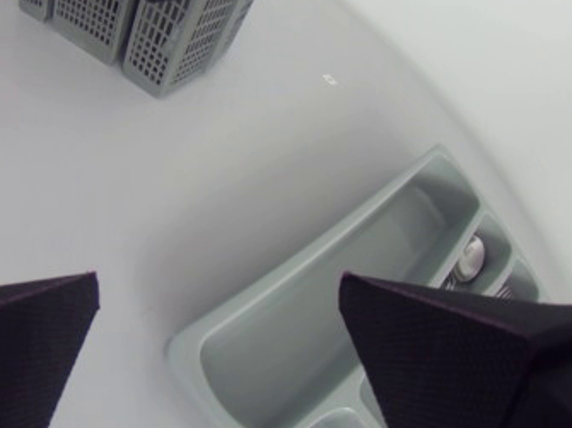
Prompt: quick q: the spot at pixel column 301, row 413 farther from cam than the spot at pixel column 475, row 215? Return a boolean.
Response: False

Prompt: Check whether the distance from the camera to the organizer near column 256, row 357 exceeds 10 cm. Return a boolean.
Response: True

Prompt: Determine the additional camera distance of the spot at pixel column 531, row 263 over the basket near column 89, row 2. I need it in cm.
Response: ~25.2 cm

Prompt: I'd like the distance from the camera to the spot at pixel column 118, row 403. I need it in cm.
Response: ~19.0 cm

Prompt: Find the distance between the spot at pixel column 0, row 418 and the camera. I need it in cm.
Response: ~4.9 cm

Prompt: Could you tell me how far apart the basket near column 89, row 2 and the organizer near column 256, row 357 really are? I need it in cm.
Response: ~31.8 cm

Prompt: How far from the camera would you say the spot at pixel column 188, row 307 is? I need it in cm.
Response: ~24.3 cm

